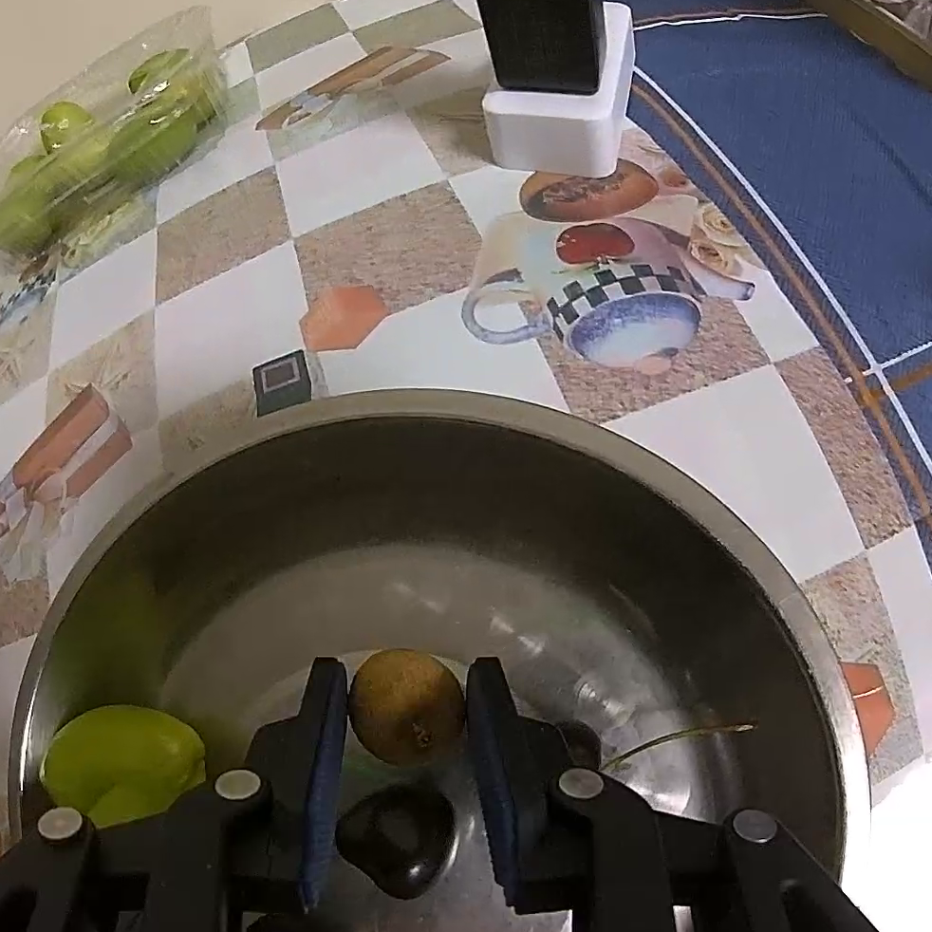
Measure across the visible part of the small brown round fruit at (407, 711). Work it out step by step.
True size ≈ 2.6 cm
Opposite edges: (407, 649), (407, 766)
Size in the image = 766 − 649 = 117 px
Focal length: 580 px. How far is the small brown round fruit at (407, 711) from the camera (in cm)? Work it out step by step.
Distance = focal length × true size ÷ size in the image = 580 × 2.6 ÷ 117 = 12.9 cm
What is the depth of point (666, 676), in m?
0.13
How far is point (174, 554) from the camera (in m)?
0.16
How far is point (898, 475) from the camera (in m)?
0.12
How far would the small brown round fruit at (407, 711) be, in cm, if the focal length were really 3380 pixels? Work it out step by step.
Distance = focal length × true size ÷ size in the image = 3380 × 2.6 ÷ 117 = 75.1 cm
